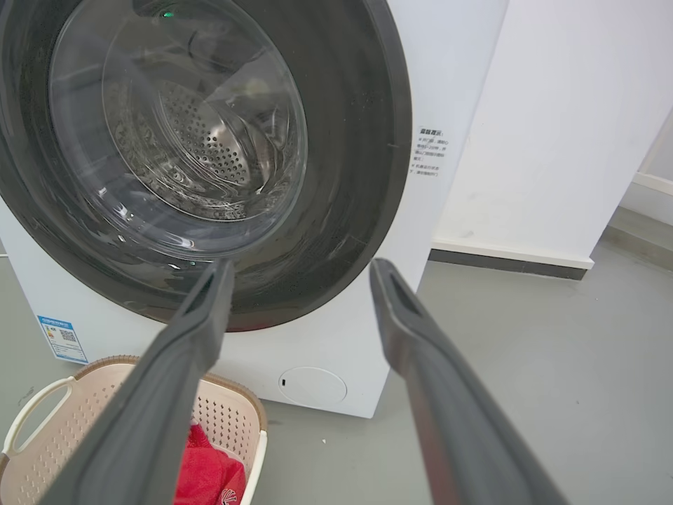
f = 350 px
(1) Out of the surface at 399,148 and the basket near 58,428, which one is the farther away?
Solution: The basket near 58,428
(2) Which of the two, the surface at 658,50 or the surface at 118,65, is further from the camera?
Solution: The surface at 658,50
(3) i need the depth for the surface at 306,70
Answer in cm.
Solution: 30.3 cm
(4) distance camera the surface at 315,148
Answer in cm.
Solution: 34.1 cm
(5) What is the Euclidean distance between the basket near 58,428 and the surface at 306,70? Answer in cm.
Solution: 56.0 cm
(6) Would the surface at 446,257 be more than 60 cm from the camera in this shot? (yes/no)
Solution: Yes
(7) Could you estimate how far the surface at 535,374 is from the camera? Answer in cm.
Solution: 79.9 cm
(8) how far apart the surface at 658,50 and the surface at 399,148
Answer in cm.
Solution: 86.9 cm
